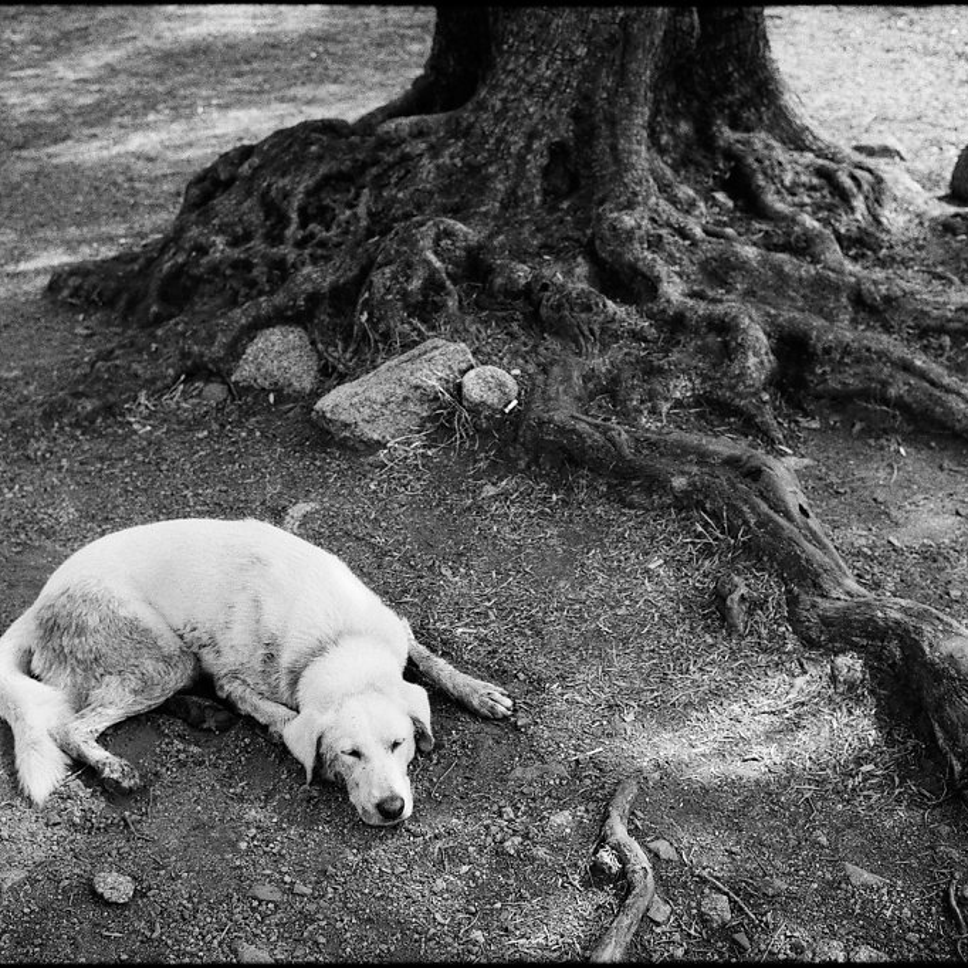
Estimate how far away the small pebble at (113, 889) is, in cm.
414.1
